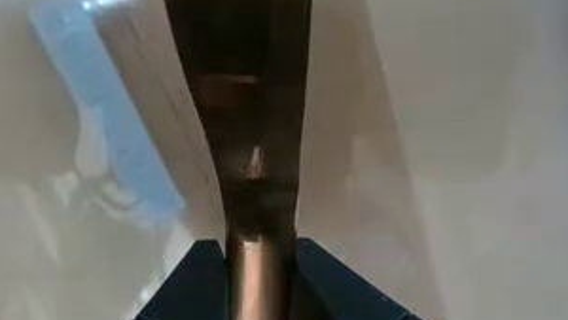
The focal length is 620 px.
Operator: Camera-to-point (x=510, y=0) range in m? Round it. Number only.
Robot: 0.11
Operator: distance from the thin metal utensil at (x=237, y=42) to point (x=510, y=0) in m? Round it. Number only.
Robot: 0.05
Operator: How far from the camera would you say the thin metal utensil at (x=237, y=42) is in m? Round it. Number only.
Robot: 0.10
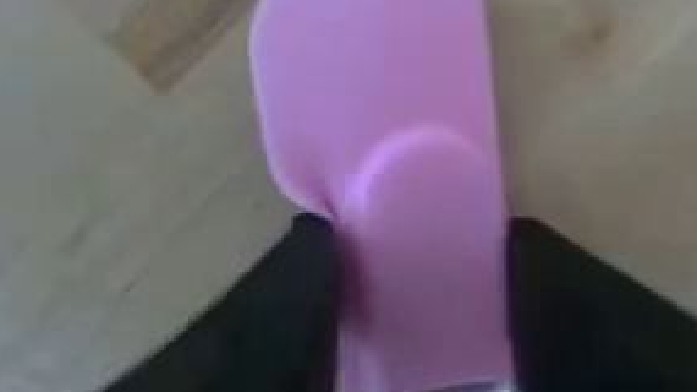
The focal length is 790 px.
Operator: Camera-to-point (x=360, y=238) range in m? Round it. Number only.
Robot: 0.10
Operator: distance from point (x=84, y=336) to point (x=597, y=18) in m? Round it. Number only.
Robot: 0.08
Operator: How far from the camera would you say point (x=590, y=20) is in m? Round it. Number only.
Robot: 0.10
